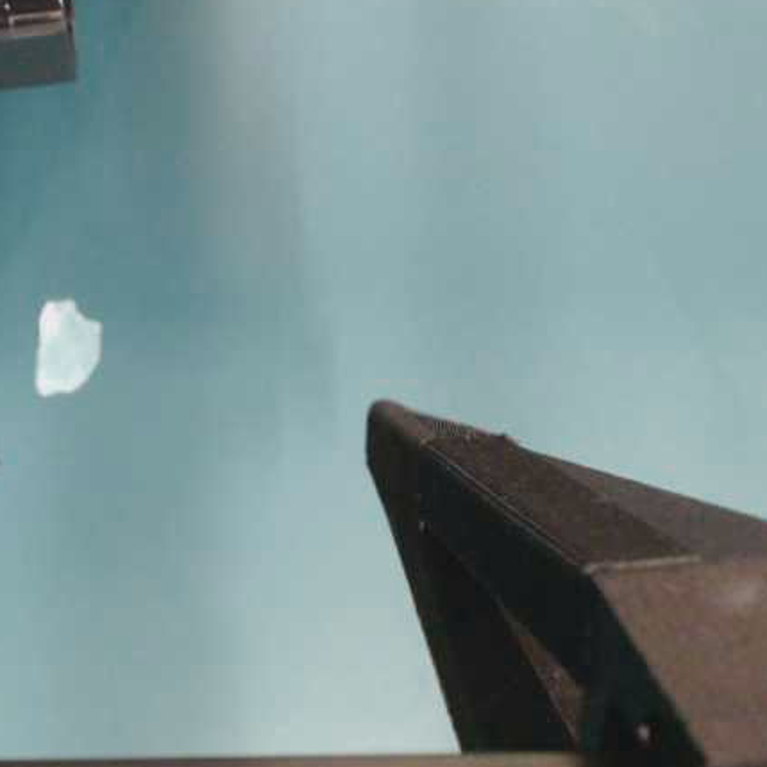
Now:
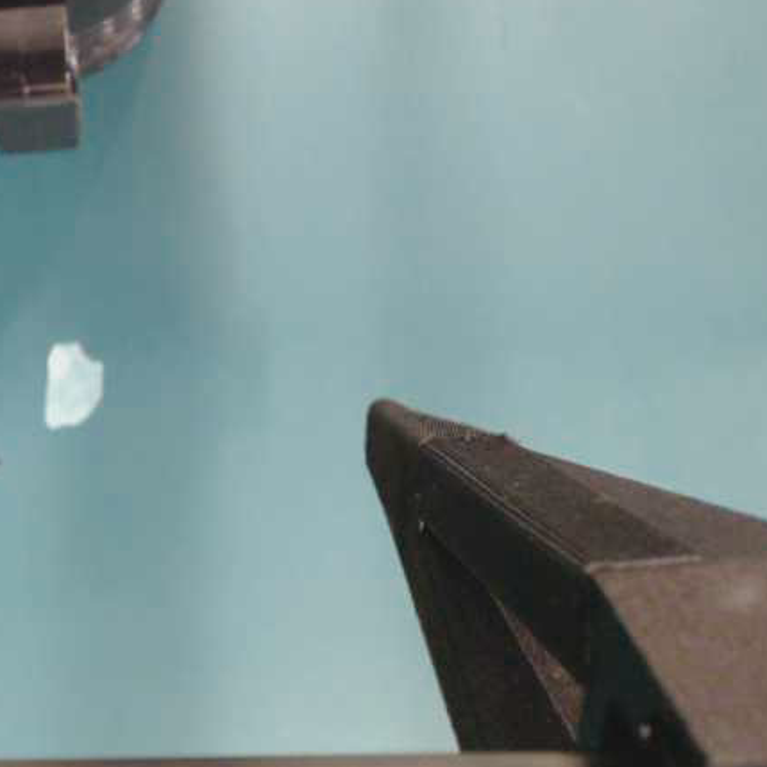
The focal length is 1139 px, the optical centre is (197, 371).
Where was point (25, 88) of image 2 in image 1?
[10, 18]
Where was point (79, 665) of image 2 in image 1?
[77, 657]
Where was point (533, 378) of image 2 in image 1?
[580, 340]
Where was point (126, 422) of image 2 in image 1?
[127, 390]
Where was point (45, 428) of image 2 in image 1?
[38, 395]
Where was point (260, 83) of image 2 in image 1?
[278, 3]
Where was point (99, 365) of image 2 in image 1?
[96, 325]
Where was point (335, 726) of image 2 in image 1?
[356, 721]
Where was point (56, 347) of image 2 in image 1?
[48, 304]
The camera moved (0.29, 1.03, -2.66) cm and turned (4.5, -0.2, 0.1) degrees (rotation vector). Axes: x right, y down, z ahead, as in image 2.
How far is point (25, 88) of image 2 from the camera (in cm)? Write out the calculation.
Match in image 1: (10, 18)
Lens distortion: small
Without the rotation = (10, 18) rotated by (-4.5, 0.2, -0.1) degrees = (17, 114)
Parallax in y = 114 - 88 = 26 px
Pixels from centre = 114 - 371 = -257 px
Depth = (focal length * move down - pixels from centre * move ahead) / parallax = (1139 * 1.03 - (-257) * (-2.66)) / 26 = (1173.17 - 683.62) / 26 = 489.55 / 26 = 18.8 cm
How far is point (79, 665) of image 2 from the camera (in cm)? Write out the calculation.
Match in image 1: (77, 657)
Lens distortion: small
Without the rotation = (77, 657) rotated by (-4.5, 0.2, -0.1) degrees = (79, 754)
Parallax in y = 754 - 665 = 89 px
Pixels from centre = 754 - 371 = 383 px
Depth = (focal length * move down - pixels from centre * move ahead) / parallax = (1139 * 1.03 - 383 * (-2.66)) / 89 = (1173.17 - (-1018.78)) / 89 = 2191.95 / 89 = 24.6 cm
